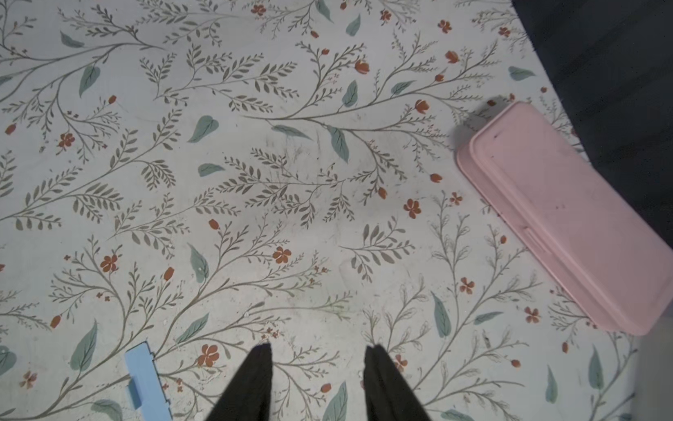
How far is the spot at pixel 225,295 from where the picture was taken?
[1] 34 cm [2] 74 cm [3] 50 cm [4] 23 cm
[4] 23 cm
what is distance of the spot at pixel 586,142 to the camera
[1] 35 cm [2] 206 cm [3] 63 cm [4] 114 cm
[1] 35 cm
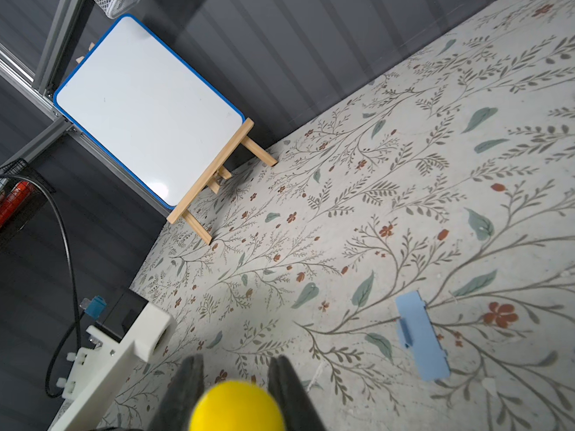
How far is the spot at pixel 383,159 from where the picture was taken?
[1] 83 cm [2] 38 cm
[2] 38 cm
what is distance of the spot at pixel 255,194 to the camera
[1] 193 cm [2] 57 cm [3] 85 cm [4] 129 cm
[2] 57 cm
